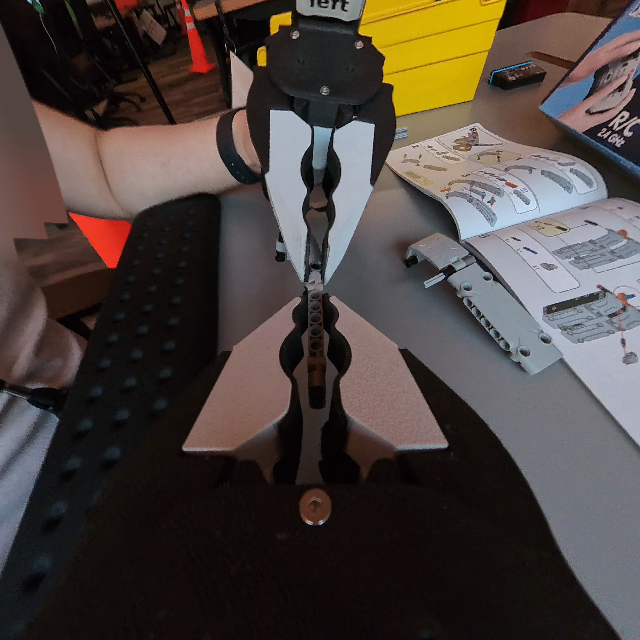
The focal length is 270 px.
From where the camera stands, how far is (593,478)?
0.405 ft

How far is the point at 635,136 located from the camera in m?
0.19

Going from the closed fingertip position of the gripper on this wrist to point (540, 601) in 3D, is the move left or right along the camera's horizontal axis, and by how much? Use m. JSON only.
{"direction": "right", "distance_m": 0.034}

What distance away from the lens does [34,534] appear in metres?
0.13

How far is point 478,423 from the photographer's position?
70 millimetres

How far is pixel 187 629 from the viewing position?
0.04m

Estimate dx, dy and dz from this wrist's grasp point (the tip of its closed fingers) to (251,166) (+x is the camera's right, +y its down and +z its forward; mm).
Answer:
(-63, -133, 102)

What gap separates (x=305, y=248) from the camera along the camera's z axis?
15.3cm

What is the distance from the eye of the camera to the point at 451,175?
0.26 m

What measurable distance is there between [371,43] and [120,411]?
0.908ft

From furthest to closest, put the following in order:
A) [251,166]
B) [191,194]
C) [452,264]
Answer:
[191,194], [251,166], [452,264]

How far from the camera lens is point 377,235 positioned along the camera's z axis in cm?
24.6

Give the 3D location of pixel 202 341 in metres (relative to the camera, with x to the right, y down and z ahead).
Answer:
(-0.084, 0.016, 0.193)

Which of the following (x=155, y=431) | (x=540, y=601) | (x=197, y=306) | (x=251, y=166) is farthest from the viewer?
(x=251, y=166)

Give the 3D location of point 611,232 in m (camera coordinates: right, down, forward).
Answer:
(0.205, -0.062, 0.189)

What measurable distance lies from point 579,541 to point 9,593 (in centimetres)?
25.0

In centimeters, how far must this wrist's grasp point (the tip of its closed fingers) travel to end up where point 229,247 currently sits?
16.4

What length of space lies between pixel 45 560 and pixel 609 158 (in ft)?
1.44

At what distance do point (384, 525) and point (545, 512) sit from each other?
0.12 m

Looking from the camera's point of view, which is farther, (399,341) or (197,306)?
(197,306)

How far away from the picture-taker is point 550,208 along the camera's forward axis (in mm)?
219

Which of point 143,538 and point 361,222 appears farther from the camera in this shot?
point 361,222

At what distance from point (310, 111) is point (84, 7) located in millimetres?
4589

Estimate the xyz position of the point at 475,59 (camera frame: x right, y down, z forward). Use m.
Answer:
(0.189, -0.316, 0.326)

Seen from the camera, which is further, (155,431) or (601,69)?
(601,69)

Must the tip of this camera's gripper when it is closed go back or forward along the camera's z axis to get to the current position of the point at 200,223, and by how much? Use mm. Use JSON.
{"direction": "forward", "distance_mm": 121}

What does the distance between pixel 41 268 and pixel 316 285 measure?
7.455ft
